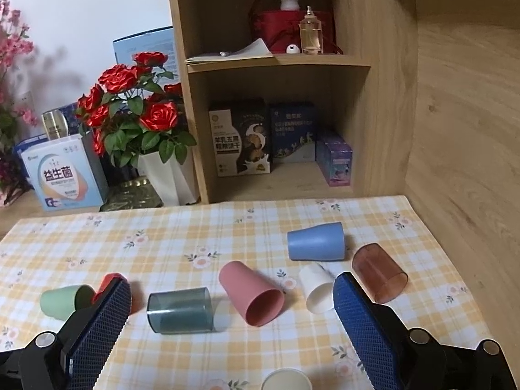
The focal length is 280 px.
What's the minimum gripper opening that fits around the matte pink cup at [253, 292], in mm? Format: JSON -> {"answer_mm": 63}
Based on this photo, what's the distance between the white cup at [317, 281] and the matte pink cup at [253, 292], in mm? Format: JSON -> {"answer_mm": 101}
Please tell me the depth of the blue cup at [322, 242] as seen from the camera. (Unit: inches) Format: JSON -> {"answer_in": 19.4}
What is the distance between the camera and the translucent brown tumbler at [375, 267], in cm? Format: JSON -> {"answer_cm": 41.7}
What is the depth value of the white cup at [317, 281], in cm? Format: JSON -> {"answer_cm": 41.1}
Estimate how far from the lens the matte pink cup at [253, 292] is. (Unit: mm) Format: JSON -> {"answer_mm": 397}
